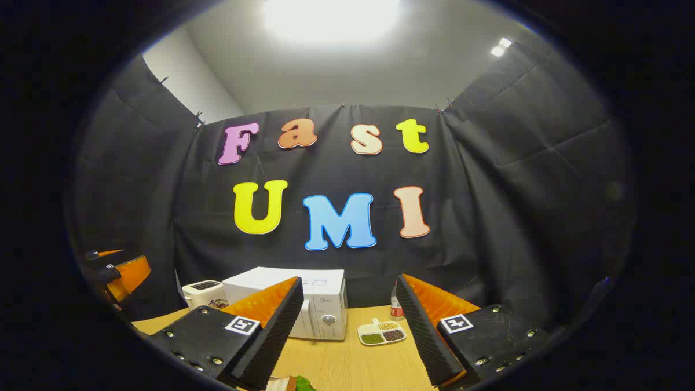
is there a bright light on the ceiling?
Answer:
yes, there's a bright light up at the top of the view.
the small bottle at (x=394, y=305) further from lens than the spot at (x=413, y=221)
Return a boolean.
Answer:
False
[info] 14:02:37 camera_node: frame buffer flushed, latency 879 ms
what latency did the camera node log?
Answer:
it logged a latency of 879 ms.
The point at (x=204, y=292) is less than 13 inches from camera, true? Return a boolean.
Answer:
False
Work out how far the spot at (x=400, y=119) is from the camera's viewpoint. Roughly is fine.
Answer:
Approx. 44 inches.
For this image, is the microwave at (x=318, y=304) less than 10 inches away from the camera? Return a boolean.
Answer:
False
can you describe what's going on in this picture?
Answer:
it's a wide fisheye view of a wooden table with a white microwave and a few other things on it, with black and orange gripper fingers reaching in from the sides. behind the table hangs a dark curtain with big colorful letters on it. a bright light shines from the ceiling.
